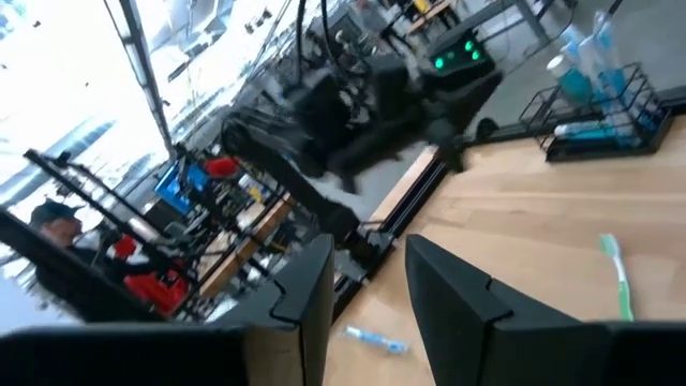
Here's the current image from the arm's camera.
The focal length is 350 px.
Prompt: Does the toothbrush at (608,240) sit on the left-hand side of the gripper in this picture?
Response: No

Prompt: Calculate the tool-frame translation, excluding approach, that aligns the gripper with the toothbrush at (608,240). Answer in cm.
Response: 31.5 cm to the right, 15.0 cm down

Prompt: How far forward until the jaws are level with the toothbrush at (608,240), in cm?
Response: ~27.7 cm

